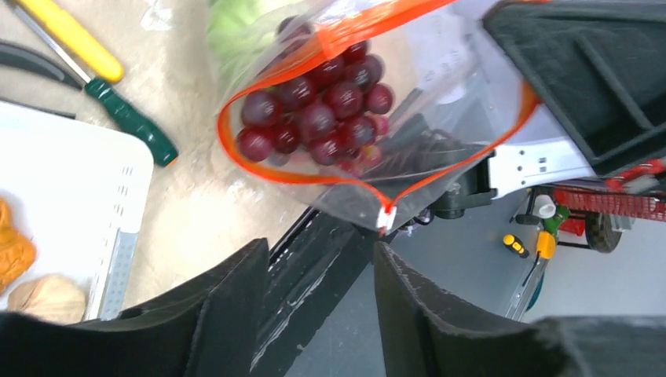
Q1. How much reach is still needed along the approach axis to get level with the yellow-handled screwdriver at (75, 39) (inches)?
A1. 7in

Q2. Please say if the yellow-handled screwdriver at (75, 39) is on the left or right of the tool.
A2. left

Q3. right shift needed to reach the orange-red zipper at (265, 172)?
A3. no

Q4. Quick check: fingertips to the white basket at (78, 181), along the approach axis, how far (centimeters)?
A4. 11cm

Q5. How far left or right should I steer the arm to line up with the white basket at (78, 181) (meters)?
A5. left by 0.21m

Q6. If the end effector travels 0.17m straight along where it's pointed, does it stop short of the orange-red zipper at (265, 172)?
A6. no

